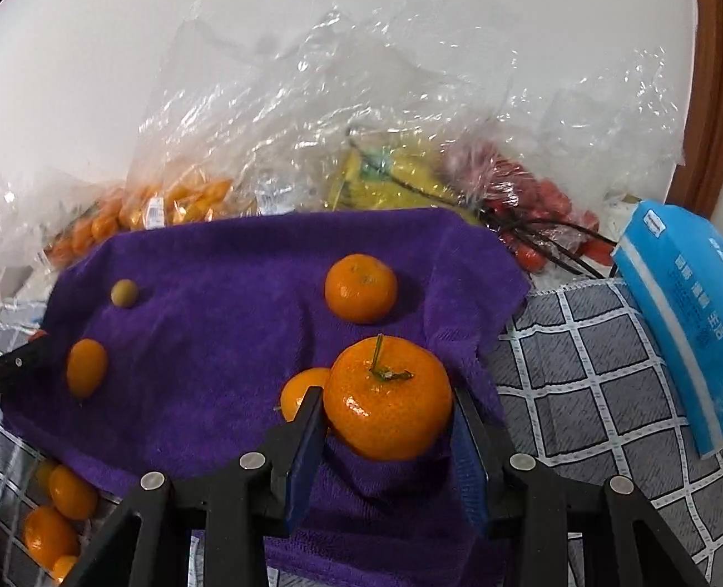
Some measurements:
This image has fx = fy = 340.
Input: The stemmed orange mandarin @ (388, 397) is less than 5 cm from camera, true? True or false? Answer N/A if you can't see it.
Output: False
